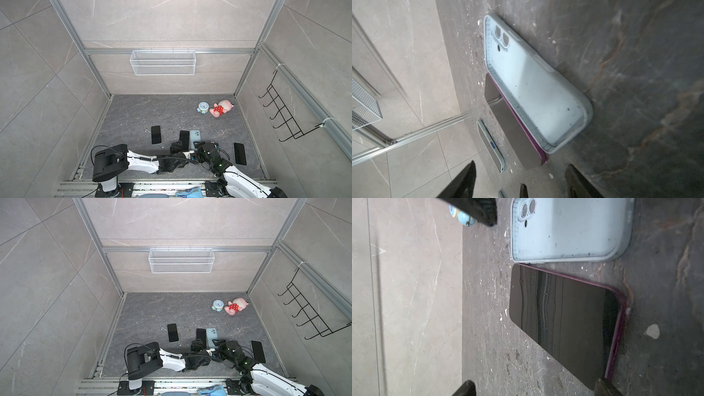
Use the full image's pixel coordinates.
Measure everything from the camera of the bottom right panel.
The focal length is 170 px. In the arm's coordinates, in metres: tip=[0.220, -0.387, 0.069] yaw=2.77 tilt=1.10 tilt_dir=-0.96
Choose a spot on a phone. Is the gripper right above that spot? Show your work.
Phone: pixel (566, 318)
Spot straight below the gripper: (594, 372)
Offset right in the image: about -0.028 m
Offset up in the image: about 0.034 m
Image right, in the arm's axes = (cos(yaw), sin(yaw)) = (cos(2.77), sin(2.77)) = (-0.932, 0.363)
Image up, in the arm's axes = (-sin(yaw), cos(yaw)) = (-0.363, -0.932)
Move = offset right * image right + offset up * image up = -0.028 * (-0.932, 0.363) + 0.034 * (-0.363, -0.932) = (0.014, -0.042) m
New position = tip + move = (0.220, -0.387) + (0.014, -0.042) = (0.234, -0.429) m
Length of the move = sqrt(0.014^2 + (-0.042)^2) = 0.044 m
Lined up (within 0.02 m)? 0.044 >= 0.02, so no
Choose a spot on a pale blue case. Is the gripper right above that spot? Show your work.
Pale blue case: pixel (571, 219)
Spot straight below the gripper: (594, 372)
Offset right in the image: about -0.020 m
Offset up in the image: about 0.111 m
Image right, in the arm's axes = (cos(yaw), sin(yaw)) = (cos(2.77), sin(2.77)) = (-0.932, 0.363)
Image up, in the arm's axes = (-sin(yaw), cos(yaw)) = (-0.363, -0.932)
Move = offset right * image right + offset up * image up = -0.020 * (-0.932, 0.363) + 0.111 * (-0.363, -0.932) = (-0.022, -0.111) m
New position = tip + move = (0.220, -0.387) + (-0.022, -0.111) = (0.198, -0.498) m
Length of the move = sqrt((-0.022)^2 + (-0.111)^2) = 0.113 m
Lined up (within 0.02 m)? 0.113 >= 0.02, so no
